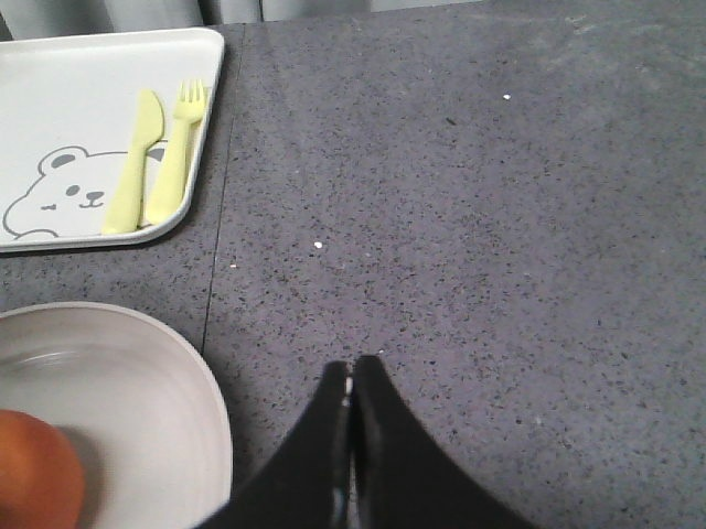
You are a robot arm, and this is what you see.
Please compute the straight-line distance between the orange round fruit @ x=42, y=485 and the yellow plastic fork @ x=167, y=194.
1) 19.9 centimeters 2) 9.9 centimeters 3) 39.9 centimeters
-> 1
